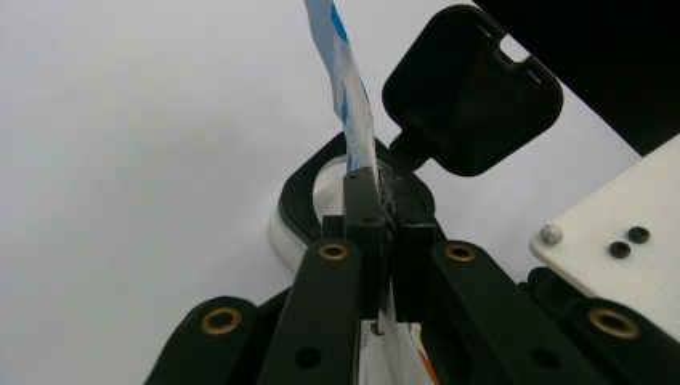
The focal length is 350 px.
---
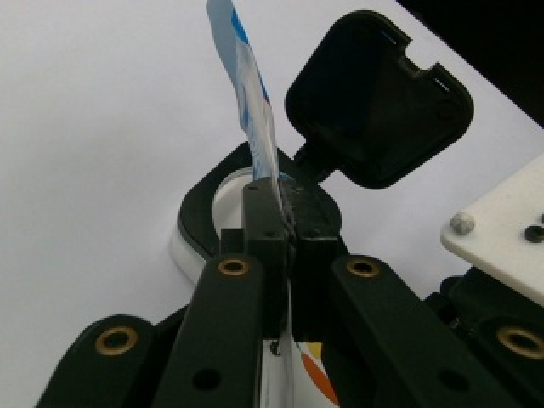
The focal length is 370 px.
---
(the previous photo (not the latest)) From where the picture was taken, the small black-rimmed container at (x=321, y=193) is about 187 millimetres away.
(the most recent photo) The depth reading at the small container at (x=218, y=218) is 189 millimetres.
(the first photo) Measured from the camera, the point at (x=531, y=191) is 339 millimetres away.
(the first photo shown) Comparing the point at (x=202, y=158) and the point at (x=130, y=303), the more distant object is the point at (x=202, y=158).
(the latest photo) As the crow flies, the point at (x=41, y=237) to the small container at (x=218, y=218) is 128 millimetres.
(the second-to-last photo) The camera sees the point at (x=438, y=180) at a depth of 311 millimetres.
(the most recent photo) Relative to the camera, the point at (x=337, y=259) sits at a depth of 80 millimetres.
